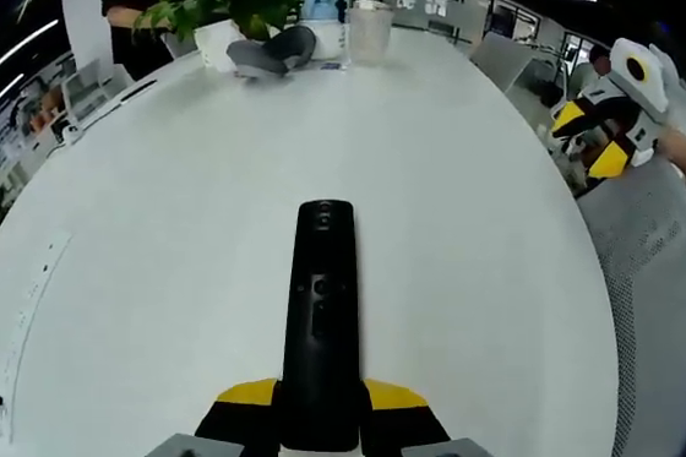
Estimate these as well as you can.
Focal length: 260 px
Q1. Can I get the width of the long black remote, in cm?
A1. 3.5 centimeters.

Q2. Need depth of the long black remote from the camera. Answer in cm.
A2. 10.2 centimeters.

